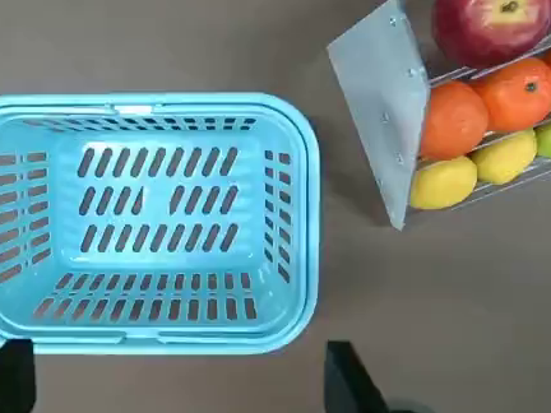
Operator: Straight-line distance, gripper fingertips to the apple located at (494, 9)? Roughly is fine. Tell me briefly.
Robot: From the end effector fingertips to the apple located at (494, 9) it is 0.33 meters.
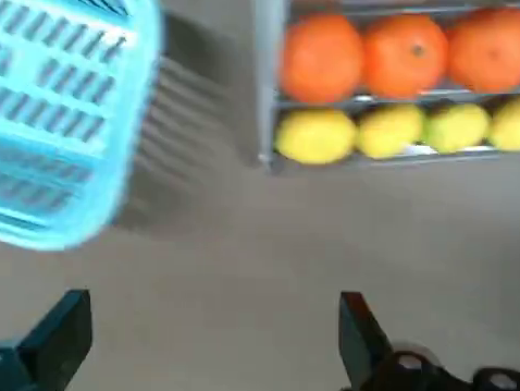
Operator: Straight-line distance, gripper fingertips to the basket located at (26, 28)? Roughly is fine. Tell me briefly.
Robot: From the end effector fingertips to the basket located at (26, 28) it is 0.43 meters.
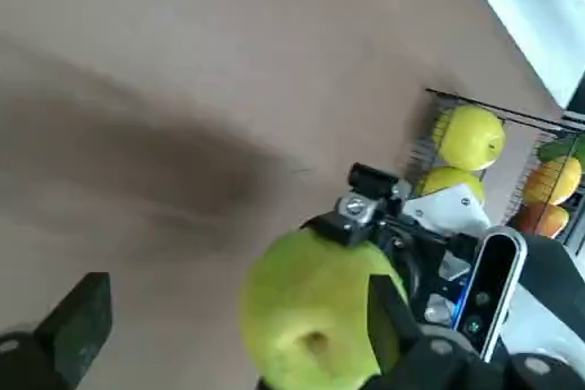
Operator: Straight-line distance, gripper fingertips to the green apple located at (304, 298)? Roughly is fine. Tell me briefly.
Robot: From the end effector fingertips to the green apple located at (304, 298) it is 0.10 meters.
